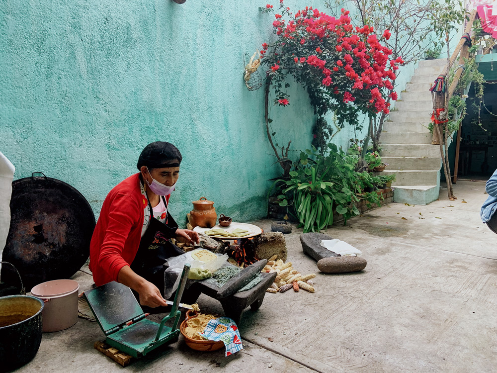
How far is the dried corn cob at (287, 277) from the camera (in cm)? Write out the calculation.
Opposite edges: (280, 280), (294, 274)
Actual span ≈ 15.2 cm
Span in pixels = √((294 − 280)² + (280 − 274)²) = 15 px
Focal length ≈ 360 px
Distance from the camera = focal length × actual span / span in pixels = 360 × 15.2 / 15 = 364.8 cm
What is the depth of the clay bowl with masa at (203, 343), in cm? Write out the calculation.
Opposite edges: (186, 311), (220, 348)
Actual span ≈ 32.8 cm
Span in pixels = √((220 − 186)² + (348 − 311)²) = 50 px
Distance from the camera = focal length × actual span / span in pixels = 360 × 32.8 / 50 = 236.2 cm
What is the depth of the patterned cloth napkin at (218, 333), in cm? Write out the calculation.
Opposite edges: (208, 321), (242, 349)
Actual span ≈ 29.0 cm
Span in pixels = √((242 − 208)² + (349 − 321)²) = 44 px
Distance from the camera = focal length × actual span / span in pixels = 360 × 29.0 / 44 = 237.3 cm
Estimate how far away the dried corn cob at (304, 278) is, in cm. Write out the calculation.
Opposite edges: (296, 280), (315, 275)
Actual span ≈ 20.1 cm
Span in pixels = √((315 − 296)² + (280 − 275)²) = 20 px
Distance from the camera = focal length × actual span / span in pixels = 360 × 20.1 / 20 = 361.8 cm
